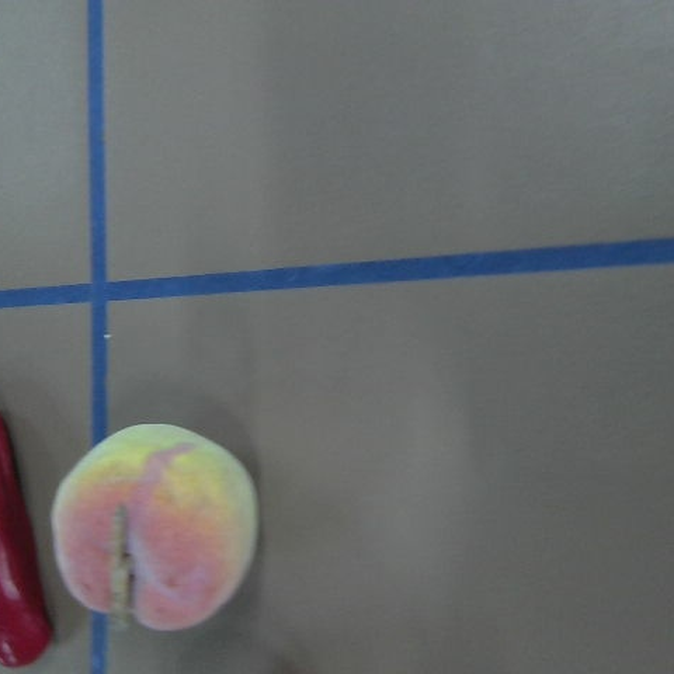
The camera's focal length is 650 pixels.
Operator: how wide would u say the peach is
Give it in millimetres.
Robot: 84 mm
